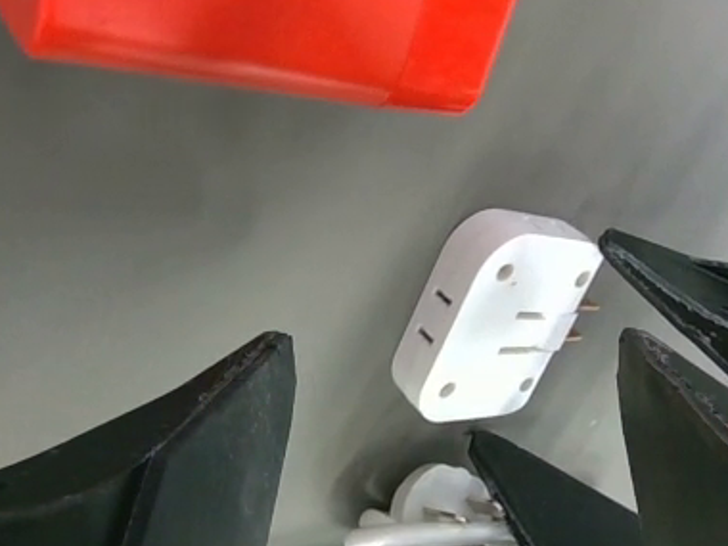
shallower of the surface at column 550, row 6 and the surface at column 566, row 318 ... surface at column 550, row 6
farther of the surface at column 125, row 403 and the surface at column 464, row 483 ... surface at column 464, row 483
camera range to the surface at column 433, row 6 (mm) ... 93
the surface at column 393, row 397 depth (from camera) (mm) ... 232
